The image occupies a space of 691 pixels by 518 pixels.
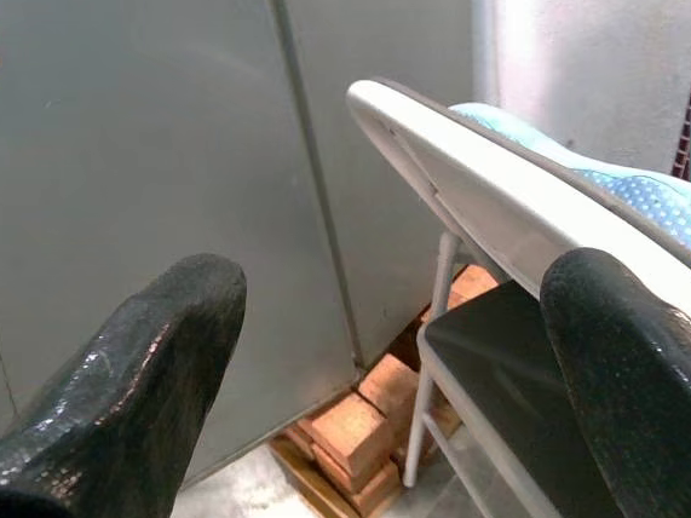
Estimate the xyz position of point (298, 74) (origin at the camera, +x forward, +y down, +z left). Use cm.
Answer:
(54.6, -20.7, 5.3)

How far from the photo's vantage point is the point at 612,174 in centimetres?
26.7

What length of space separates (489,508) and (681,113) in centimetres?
57.7

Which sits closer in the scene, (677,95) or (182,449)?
(182,449)

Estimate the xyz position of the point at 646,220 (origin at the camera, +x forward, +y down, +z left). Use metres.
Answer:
(0.154, -0.012, -0.096)

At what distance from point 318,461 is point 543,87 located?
0.70 m

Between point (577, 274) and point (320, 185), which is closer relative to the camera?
point (577, 274)

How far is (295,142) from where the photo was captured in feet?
1.88

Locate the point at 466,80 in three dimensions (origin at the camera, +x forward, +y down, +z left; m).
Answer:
(0.792, -0.292, -0.199)

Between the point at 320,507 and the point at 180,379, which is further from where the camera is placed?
the point at 320,507

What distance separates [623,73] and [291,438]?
78.6 cm

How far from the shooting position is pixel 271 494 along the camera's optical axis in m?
0.90

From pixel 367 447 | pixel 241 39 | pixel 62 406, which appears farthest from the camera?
pixel 367 447

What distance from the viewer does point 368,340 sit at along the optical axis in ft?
2.66

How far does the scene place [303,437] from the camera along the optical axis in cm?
81.0

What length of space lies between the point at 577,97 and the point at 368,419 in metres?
0.59

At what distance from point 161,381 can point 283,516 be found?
913 millimetres

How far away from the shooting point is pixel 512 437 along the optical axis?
45.6 cm

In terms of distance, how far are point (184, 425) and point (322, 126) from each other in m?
0.55

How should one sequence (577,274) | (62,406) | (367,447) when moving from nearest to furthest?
(62,406), (577,274), (367,447)

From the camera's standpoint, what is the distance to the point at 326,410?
808 millimetres

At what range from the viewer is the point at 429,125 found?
22.5 centimetres

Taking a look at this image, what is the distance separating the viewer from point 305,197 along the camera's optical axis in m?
0.61
